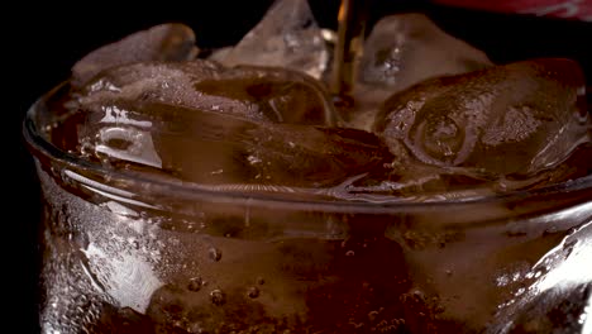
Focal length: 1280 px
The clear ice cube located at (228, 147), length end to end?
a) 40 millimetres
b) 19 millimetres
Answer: a
